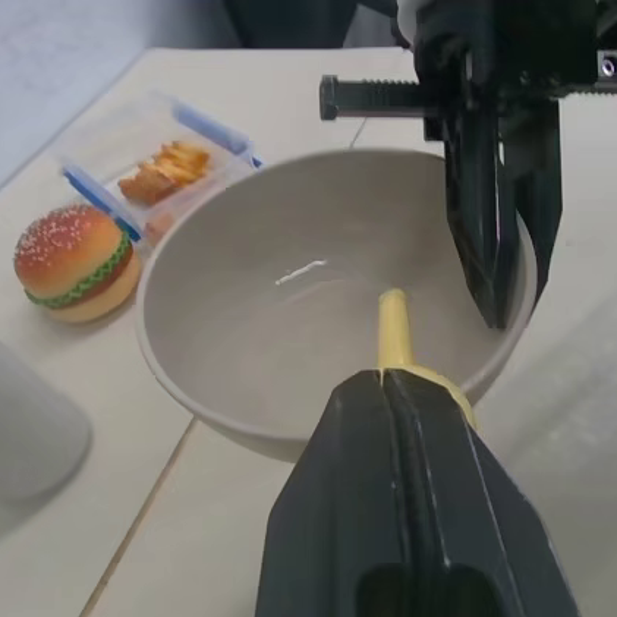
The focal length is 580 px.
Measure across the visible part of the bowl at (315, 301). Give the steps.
Physical span ≈ 12.5 cm
Edges: (144, 354), (527, 237)
Span in the image = √((527 - 144)² + (354 - 237)²) = 400 px
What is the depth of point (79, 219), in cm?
44.4
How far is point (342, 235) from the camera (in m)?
0.23
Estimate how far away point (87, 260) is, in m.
0.43
